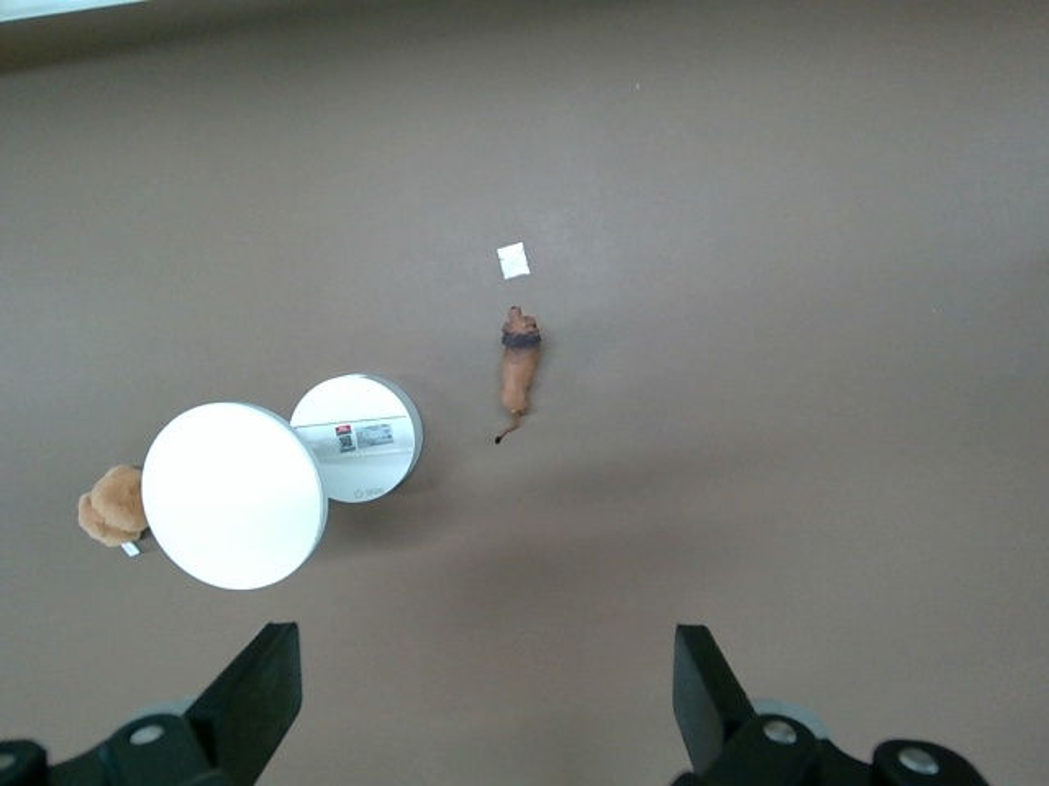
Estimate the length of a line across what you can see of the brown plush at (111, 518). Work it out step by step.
Physical size ≈ 7.3 cm
Opposite edges: (106, 472), (115, 545)
Size in the image = sqrt((115 - 106)^2 + (545 - 472)^2) = 74 px
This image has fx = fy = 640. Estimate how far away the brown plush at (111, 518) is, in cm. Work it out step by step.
Depth = focal length * physical size / size in the image = 640 * 7.3 / 74 = 63.1 cm
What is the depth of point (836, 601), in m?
0.616
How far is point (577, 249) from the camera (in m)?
0.593
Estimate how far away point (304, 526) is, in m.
0.381
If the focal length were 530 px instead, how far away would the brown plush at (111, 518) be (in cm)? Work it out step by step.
Depth = focal length * physical size / size in the image = 530 * 7.3 / 74 = 52.3 cm
